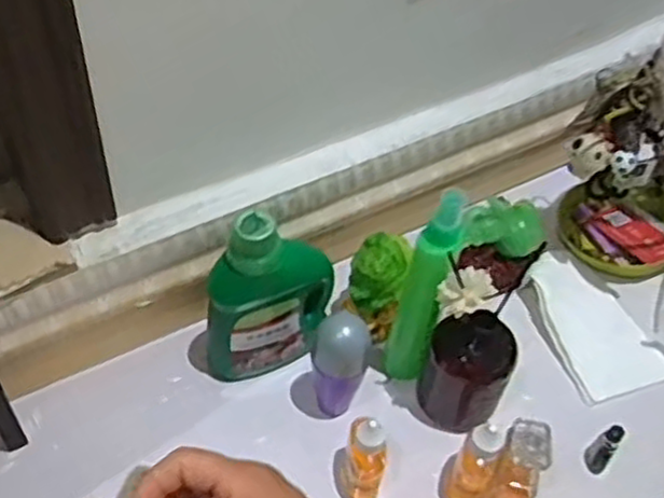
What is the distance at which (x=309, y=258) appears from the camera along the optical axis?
2.092 feet

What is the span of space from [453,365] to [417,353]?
0.05 metres

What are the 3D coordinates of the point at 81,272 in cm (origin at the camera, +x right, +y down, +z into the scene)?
(-20.5, 1.9, 60.1)

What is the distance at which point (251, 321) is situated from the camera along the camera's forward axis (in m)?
0.64

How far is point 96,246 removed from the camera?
612mm

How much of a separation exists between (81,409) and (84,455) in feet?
0.14

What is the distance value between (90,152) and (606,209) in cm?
55.0

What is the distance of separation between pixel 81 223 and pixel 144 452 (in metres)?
0.20

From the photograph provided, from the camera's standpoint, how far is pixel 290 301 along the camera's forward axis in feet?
2.14

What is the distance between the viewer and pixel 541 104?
2.703 ft

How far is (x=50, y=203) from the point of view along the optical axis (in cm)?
57.8

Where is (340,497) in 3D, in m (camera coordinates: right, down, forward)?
(0.005, 0.201, 0.615)

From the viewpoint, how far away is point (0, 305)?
1.883ft

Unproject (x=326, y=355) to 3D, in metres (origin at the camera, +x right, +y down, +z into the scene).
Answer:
(-0.006, 0.085, 0.611)

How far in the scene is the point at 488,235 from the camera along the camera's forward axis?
73.6 centimetres

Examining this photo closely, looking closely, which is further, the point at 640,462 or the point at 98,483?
the point at 640,462

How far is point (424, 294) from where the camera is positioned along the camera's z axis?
622 mm

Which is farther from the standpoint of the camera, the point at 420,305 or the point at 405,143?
the point at 405,143

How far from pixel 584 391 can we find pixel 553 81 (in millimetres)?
304

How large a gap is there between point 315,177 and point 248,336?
15.7cm
